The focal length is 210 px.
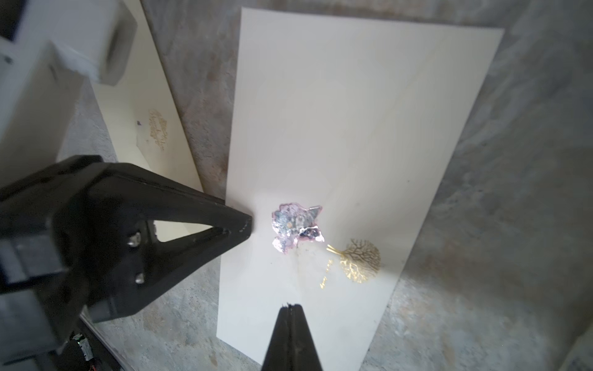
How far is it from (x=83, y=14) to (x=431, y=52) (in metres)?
0.132

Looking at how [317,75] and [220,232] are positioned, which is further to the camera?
[220,232]

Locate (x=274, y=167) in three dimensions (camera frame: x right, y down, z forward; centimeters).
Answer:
(-0.8, -1.9, 13.3)

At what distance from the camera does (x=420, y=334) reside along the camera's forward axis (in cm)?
10.9

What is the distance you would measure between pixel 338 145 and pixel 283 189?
42 millimetres

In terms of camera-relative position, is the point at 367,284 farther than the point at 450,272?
Yes

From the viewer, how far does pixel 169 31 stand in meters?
0.158

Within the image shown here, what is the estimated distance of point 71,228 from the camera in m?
0.075

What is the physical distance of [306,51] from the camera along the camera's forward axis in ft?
0.362

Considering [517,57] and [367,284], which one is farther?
[367,284]

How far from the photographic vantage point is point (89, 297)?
96mm

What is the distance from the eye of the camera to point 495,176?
8.4 centimetres

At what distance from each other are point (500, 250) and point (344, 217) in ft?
0.214

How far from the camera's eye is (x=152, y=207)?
0.098m

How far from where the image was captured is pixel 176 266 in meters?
0.119

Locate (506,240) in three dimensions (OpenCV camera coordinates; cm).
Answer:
(9.1, 1.5, 8.6)

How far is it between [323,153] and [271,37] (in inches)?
2.72

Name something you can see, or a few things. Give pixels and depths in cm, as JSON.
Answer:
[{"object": "pink foil sticker", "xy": [296, 231], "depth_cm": 13.3}, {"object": "envelope", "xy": [353, 113], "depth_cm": 10.5}]
